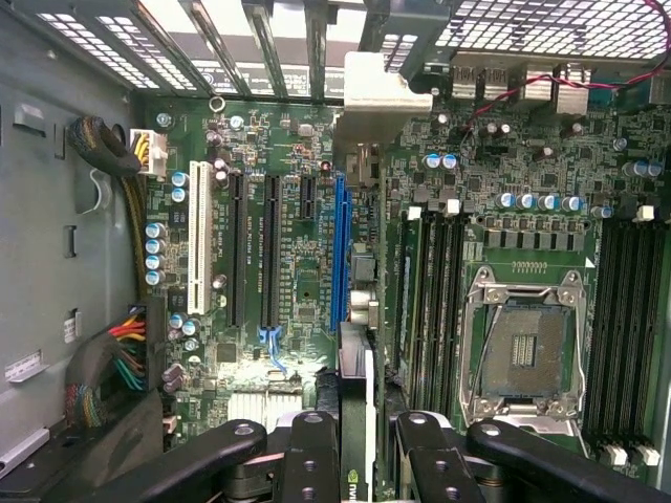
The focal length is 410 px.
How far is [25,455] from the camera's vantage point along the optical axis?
15.4cm

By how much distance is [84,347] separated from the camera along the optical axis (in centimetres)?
18.8

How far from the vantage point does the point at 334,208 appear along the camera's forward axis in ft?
0.80

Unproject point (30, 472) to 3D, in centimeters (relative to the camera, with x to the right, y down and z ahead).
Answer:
(-11.0, 7.8, 14.8)

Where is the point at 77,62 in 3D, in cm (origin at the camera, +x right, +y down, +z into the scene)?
(-11.4, -8.6, 18.1)

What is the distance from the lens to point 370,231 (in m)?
0.25

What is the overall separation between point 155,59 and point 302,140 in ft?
0.29

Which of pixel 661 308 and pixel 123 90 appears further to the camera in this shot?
pixel 661 308

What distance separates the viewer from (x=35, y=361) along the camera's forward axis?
164 mm

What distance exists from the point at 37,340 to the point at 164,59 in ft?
0.43

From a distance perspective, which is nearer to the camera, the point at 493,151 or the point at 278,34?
the point at 278,34

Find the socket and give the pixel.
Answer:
(529,351)

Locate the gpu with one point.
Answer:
(358, 410)

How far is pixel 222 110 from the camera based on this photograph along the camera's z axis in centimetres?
23.7

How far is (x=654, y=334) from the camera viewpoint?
10.11 inches

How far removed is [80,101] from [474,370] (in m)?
0.26

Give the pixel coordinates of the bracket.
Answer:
(380, 94)

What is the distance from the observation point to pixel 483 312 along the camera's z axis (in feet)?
0.82

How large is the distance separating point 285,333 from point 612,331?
0.667 ft

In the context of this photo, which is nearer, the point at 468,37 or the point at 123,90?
the point at 468,37
